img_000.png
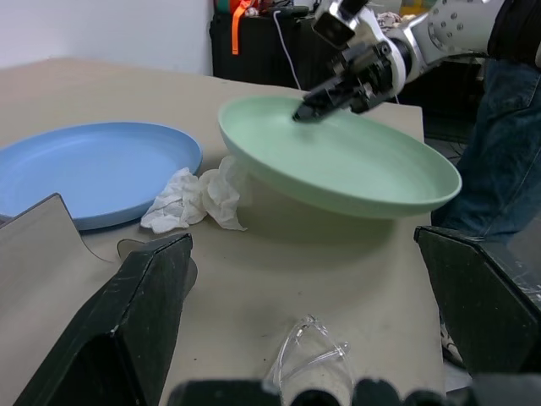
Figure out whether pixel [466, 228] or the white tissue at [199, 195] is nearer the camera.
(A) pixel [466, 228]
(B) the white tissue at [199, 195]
B
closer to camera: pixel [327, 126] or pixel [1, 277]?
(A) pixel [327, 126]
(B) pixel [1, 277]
B
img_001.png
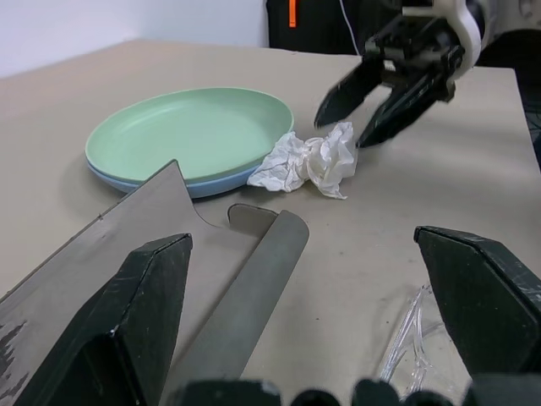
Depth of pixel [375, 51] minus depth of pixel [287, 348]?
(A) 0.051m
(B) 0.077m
B
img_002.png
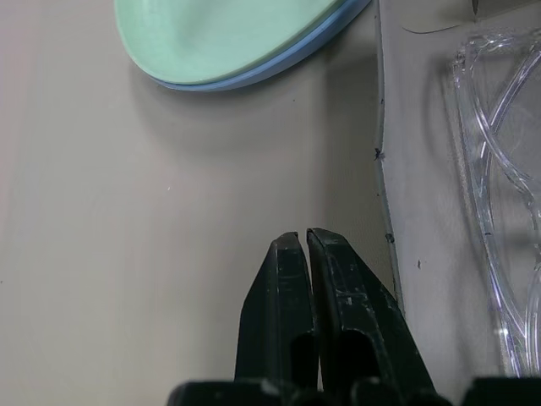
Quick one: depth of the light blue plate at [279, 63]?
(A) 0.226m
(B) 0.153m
B
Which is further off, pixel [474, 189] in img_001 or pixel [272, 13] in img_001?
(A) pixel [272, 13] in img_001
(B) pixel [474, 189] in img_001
A
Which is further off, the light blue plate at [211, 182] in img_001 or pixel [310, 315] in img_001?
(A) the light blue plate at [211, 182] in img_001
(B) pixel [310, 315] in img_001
A
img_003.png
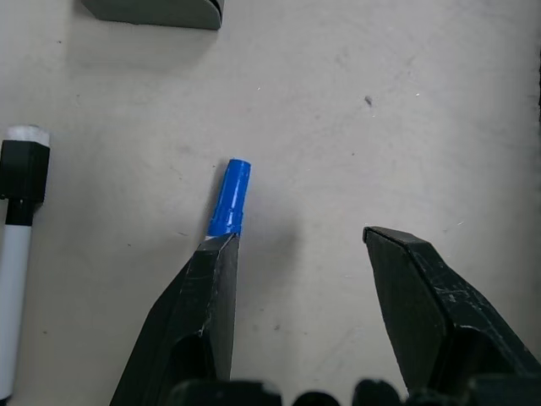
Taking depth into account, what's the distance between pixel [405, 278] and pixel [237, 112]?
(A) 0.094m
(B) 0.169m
A
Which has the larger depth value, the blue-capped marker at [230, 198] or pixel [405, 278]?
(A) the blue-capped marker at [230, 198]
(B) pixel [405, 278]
A
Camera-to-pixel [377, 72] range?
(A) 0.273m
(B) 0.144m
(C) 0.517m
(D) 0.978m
B
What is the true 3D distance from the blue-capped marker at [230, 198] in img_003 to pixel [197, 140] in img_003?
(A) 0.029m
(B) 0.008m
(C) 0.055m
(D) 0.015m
A
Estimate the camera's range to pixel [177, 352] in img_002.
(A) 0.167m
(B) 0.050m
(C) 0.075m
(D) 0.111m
A
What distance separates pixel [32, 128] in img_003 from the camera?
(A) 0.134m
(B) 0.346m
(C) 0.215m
A
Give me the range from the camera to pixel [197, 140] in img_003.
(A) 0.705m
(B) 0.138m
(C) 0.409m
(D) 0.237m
B
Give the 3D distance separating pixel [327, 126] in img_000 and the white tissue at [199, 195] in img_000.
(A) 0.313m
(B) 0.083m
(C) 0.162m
C
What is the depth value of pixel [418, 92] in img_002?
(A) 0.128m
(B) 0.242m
A
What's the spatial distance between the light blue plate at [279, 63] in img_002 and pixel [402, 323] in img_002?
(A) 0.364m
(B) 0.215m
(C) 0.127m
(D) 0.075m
C
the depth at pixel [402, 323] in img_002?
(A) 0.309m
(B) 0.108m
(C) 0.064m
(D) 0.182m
C
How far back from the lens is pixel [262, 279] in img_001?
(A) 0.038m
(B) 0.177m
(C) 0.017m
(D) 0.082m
B
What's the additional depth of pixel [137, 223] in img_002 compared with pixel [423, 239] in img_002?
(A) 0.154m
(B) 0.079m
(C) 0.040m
B
